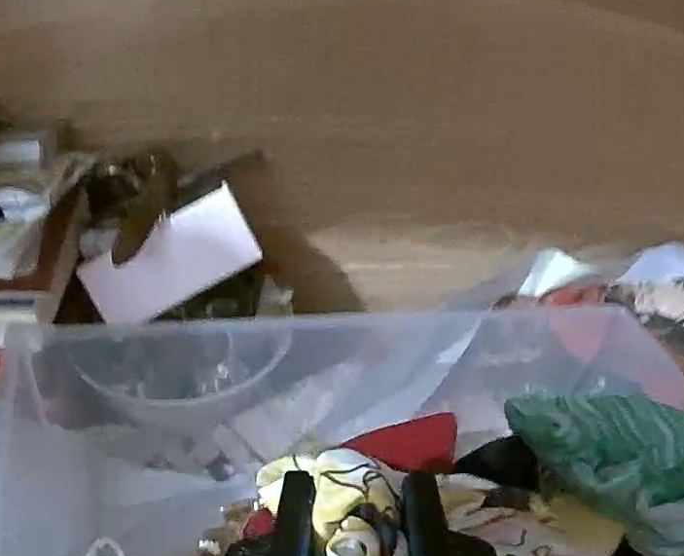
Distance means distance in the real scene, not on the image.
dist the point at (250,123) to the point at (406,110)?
3.1 inches
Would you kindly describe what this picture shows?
A black two-fingered gripper is at a patterned, cream-coloured cloth in a translucent plastic bin of fabrics, with assorted clutter and a brown surface behind it.
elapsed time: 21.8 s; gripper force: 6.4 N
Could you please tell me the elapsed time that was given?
The elapsed time given was 21.8 s.
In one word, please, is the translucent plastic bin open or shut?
Open
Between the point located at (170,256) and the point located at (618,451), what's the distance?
7.0 inches
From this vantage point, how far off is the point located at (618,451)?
5.8 inches
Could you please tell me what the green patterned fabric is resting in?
The green patterned fabric is in the clear plastic bin.
